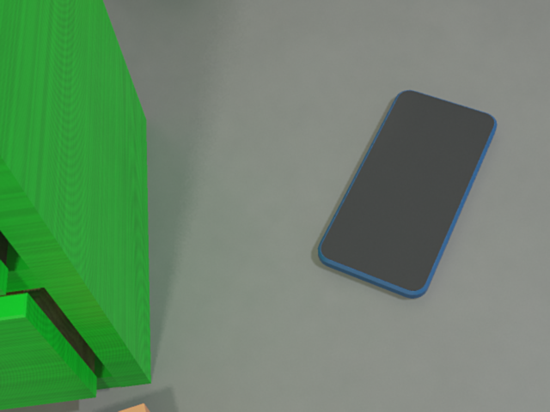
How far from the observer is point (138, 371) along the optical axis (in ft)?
1.443

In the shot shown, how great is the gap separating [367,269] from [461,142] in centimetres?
11.5

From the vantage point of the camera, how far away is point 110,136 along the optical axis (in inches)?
17.24

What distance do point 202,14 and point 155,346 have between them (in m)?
0.281

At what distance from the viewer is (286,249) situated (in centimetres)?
49.8

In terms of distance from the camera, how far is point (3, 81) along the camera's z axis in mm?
275

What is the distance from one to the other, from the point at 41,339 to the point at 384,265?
8.33 inches

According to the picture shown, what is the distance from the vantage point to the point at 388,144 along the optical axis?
0.525 meters

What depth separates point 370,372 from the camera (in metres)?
0.450

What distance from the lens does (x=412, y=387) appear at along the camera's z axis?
17.45 inches

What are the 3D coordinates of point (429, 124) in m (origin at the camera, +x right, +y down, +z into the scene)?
(0.105, -0.056, 0.530)

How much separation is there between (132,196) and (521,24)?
1.049 ft

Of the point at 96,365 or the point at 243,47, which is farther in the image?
the point at 243,47

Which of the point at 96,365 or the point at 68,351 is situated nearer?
the point at 68,351

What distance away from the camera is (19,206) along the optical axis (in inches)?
11.40

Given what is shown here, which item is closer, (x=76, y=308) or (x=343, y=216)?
(x=76, y=308)

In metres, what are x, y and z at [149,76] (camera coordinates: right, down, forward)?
(-0.095, -0.098, 0.587)
